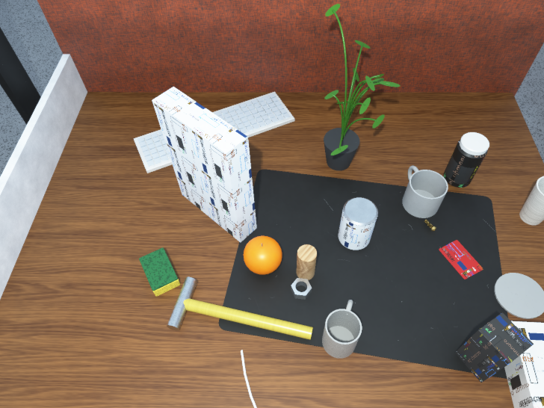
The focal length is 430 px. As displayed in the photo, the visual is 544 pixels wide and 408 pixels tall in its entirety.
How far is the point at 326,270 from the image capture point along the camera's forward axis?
3.148 ft

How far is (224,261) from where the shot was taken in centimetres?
97.9

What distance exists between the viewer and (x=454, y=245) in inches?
38.88

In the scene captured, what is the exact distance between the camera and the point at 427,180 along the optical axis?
104.7cm

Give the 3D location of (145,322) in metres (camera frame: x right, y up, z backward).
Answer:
(-0.264, -0.247, -0.899)

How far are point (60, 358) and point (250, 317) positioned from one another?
1.266 feet

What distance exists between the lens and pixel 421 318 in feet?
2.917

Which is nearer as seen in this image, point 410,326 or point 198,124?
point 198,124

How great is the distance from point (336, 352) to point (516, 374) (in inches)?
12.75

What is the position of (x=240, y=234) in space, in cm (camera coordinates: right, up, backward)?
(-7.0, -6.9, -98.3)

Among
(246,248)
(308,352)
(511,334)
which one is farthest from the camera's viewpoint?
(246,248)

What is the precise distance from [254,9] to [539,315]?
95.9 centimetres

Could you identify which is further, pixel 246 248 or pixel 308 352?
pixel 246 248

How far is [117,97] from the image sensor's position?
1320mm

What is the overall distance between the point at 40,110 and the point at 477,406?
3.855 feet

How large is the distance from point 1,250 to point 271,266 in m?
0.590

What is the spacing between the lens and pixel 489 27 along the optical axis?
1.124m

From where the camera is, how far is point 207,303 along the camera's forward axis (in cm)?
89.9

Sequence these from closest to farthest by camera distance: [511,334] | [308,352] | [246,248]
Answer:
[511,334] < [308,352] < [246,248]

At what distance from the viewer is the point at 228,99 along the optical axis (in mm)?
1303

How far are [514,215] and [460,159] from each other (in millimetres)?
191

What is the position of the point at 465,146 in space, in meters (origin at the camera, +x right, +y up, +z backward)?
(0.441, 0.130, -0.987)

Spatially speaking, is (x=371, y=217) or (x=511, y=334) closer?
(x=511, y=334)
